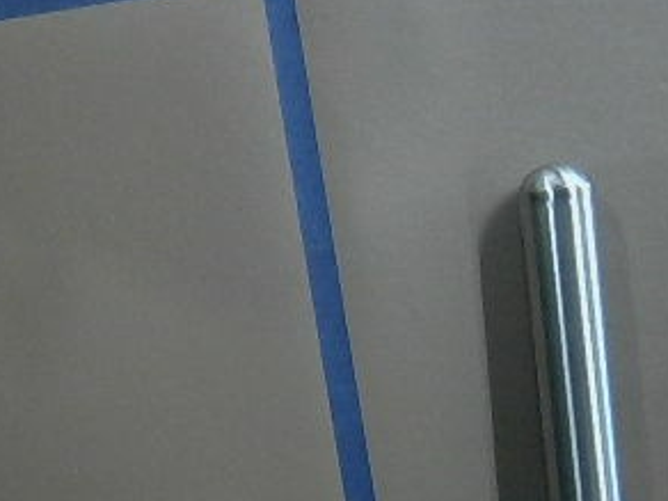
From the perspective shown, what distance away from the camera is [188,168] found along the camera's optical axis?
0.34 meters

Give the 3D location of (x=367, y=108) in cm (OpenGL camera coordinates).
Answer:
(1.1, 4.6, -34.5)

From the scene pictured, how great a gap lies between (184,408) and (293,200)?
7.6cm

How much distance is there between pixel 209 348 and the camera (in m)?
0.34

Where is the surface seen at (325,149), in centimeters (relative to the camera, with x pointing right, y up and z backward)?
(-0.3, 3.2, -34.5)

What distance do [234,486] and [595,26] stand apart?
190 millimetres

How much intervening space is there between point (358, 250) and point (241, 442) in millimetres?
73

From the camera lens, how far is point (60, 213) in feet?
1.11

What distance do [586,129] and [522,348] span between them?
0.07m

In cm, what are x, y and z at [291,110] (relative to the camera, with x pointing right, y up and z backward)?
(-1.4, 4.5, -34.4)

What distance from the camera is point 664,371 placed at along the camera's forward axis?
1.161 ft

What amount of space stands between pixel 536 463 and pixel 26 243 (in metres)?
0.18

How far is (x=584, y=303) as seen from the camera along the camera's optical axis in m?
0.34

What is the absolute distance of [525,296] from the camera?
35.0cm

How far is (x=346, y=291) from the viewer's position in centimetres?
34.6

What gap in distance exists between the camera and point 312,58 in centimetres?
34.4

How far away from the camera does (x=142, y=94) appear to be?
34.0 centimetres

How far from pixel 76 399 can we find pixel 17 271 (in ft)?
0.15
